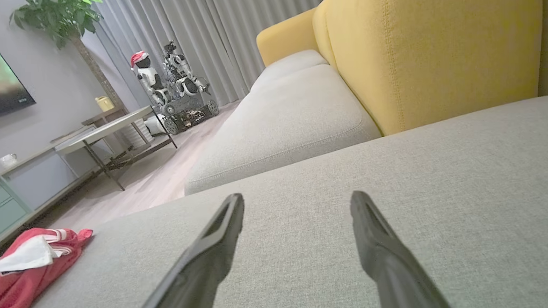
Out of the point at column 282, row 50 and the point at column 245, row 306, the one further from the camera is the point at column 282, row 50.
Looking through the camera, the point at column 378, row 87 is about 60.8 centimeters away.
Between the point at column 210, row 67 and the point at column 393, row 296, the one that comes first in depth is the point at column 393, row 296.
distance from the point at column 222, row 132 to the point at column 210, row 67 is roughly 315.3 centimeters
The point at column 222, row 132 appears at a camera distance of 98.9 centimeters.
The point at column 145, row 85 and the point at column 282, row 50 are 197.1 centimeters apart.
